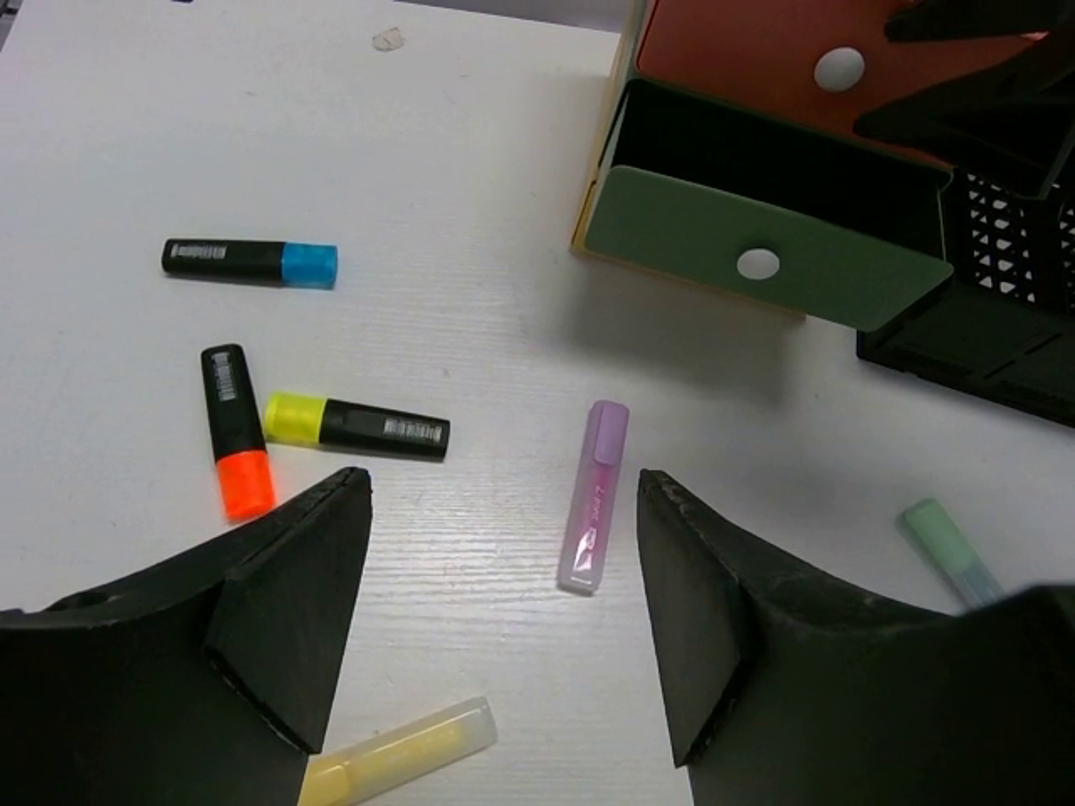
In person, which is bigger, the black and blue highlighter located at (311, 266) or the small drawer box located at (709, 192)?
small drawer box
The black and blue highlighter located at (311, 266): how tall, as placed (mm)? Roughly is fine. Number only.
18
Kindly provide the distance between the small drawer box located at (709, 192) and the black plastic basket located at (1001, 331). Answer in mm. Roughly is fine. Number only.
245
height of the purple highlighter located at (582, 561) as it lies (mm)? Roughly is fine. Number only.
16
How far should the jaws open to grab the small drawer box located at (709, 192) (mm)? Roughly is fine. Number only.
93
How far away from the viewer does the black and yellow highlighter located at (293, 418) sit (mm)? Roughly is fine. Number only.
373
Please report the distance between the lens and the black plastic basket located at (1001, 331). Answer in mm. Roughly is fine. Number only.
420
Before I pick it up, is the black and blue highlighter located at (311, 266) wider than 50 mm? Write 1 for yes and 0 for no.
0
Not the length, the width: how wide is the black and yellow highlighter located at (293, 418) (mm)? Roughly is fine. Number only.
25
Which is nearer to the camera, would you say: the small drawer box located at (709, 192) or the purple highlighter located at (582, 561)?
small drawer box
